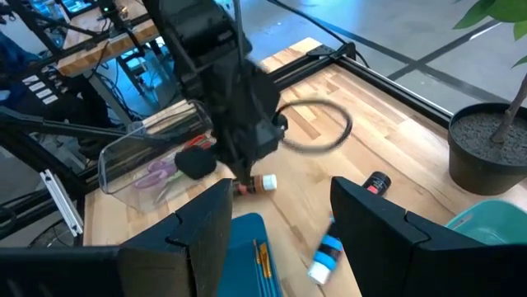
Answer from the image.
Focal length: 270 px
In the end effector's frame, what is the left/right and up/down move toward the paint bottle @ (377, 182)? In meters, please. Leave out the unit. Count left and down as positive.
(-0.175, 0.151)

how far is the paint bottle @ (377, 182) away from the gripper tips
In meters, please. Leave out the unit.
0.368

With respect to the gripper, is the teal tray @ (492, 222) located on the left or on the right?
right

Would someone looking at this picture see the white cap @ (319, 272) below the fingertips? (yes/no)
yes

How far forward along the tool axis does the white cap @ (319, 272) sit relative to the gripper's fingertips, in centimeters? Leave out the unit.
19.2

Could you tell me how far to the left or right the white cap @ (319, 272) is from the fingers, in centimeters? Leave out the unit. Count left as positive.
-6.9

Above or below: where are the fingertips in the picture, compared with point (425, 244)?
above

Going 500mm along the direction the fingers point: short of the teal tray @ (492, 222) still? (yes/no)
no

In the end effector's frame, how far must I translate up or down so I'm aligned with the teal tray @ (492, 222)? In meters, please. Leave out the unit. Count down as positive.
0.166

